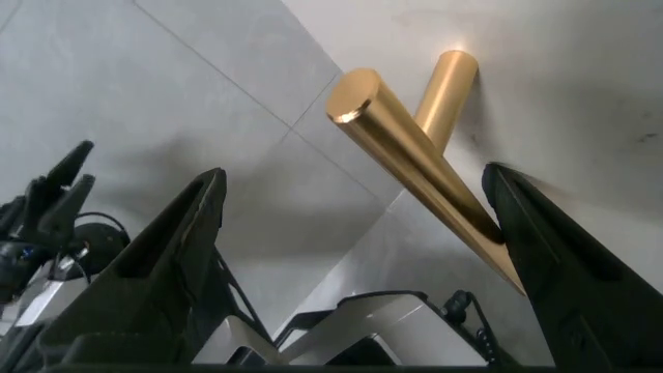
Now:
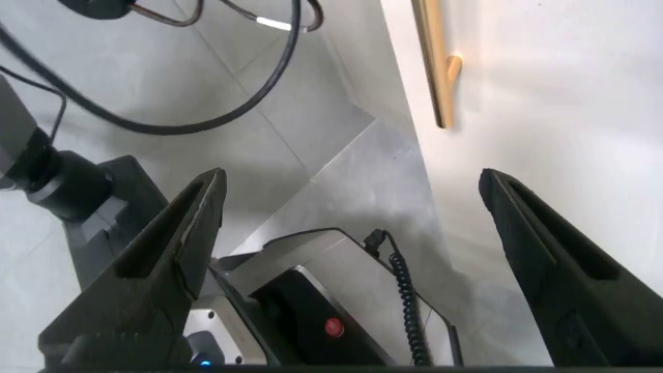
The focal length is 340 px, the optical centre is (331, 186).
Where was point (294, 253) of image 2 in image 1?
[370, 318]
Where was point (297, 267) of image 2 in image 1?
[373, 336]
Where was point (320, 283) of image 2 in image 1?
[398, 352]
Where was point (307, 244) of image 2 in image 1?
[382, 308]
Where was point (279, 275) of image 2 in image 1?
[354, 343]
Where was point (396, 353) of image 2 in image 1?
out of view
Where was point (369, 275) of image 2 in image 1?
[453, 347]
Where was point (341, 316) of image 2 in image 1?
out of view
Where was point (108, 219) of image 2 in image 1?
hidden
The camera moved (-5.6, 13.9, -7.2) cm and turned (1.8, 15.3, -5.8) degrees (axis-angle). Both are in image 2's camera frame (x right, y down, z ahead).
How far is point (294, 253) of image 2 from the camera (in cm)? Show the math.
In image 1: (370, 318)
Lens distortion: small
Without the rotation = (370, 318) rotated by (-1.8, -15.3, 5.8) degrees = (264, 331)
Disparity in y = 331 - 253 = 78 px
Pixels from centre = 331 - 186 = 145 px
Depth = (focal length * move down - pixels from centre * move ahead) / disparity = (340 * 13.9 - 145 * (-7.2)) / 78 = (4726 - (-1044)) / 78 = 5770 / 78 = 74.0 cm
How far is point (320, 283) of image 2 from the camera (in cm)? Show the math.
In image 1: (398, 352)
Lens distortion: small
Without the rotation = (398, 352) rotated by (-1.8, -15.3, 5.8) degrees = (289, 365)
Disparity in y = 365 - 283 = 82 px
Pixels from centre = 365 - 186 = 179 px
Depth = (focal length * move down - pixels from centre * move ahead) / disparity = (340 * 13.9 - 179 * (-7.2)) / 82 = (4726 - (-1288.8)) / 82 = 6014.8 / 82 = 73.4 cm
